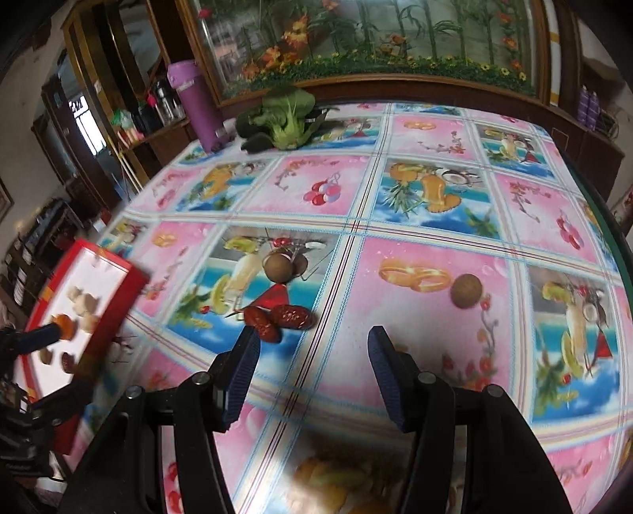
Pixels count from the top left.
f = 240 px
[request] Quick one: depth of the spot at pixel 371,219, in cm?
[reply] 20.3 centimetres.
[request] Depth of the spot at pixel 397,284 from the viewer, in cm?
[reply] 16.0 centimetres or so.
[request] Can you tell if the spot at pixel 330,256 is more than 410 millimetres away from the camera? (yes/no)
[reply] No.
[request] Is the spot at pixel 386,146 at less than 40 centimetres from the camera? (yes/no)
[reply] Yes.
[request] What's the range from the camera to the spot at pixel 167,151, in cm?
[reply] 125.1 centimetres from the camera.
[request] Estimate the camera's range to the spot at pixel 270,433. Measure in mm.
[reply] Roughly 115 millimetres.
